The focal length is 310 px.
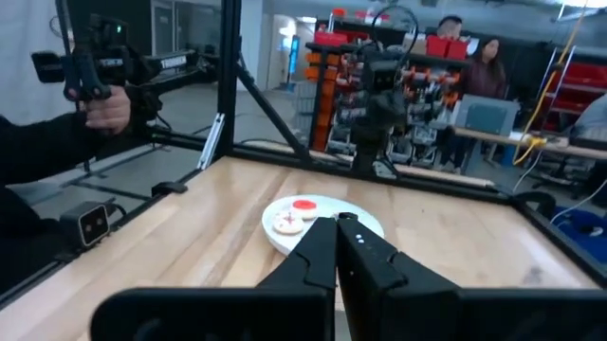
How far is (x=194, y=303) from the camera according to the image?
3.4cm

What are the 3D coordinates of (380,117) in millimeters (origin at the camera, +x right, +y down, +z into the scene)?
(136, -97, 551)

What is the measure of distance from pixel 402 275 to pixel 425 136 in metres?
2.21

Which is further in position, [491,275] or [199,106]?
[199,106]

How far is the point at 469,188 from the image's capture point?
74.7cm

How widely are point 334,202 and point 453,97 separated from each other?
1.89 meters

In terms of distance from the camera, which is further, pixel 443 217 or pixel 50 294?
pixel 443 217

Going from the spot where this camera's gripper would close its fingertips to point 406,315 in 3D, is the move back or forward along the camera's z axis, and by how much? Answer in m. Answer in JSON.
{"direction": "back", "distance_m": 0.061}

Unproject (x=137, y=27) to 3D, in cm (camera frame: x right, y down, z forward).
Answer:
(-142.0, -122.5, 257.9)

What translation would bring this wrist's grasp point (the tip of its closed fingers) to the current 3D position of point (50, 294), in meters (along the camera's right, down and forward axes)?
(-0.278, 0.110, 0.210)

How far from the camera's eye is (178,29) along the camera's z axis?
4267 mm

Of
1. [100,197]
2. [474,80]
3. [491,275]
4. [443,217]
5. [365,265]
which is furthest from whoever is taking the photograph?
[474,80]

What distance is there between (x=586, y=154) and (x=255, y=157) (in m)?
2.34

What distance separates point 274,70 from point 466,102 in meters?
2.90

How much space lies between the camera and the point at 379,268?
6.5cm

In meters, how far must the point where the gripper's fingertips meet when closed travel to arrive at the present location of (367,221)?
0.43

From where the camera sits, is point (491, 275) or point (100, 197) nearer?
point (491, 275)

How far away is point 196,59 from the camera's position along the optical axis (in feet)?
2.52

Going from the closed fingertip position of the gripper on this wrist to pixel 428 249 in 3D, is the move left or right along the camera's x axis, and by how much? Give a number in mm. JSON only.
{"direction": "right", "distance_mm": 190}

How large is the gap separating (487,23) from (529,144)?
269.2 centimetres

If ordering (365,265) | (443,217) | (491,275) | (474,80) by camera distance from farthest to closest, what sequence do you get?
(474,80), (443,217), (491,275), (365,265)

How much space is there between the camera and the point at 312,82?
8.307 feet

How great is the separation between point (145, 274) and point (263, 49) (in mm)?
4326

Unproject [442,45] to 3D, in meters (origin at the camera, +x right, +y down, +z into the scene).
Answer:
(0.923, -0.845, 2.041)

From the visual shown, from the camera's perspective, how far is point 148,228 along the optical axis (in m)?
0.45

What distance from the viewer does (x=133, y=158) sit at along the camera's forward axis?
2.76 m

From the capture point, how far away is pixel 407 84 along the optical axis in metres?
2.11
